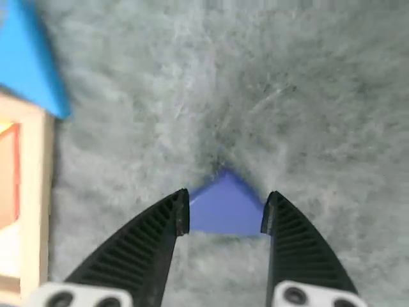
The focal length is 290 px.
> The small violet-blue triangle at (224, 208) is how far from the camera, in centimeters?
13.6 cm
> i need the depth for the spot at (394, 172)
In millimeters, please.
136 mm
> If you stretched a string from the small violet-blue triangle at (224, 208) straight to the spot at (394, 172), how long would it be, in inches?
3.2 in
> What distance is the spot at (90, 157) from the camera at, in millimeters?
136 mm
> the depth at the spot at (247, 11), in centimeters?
11.3 cm
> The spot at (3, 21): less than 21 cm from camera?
Yes
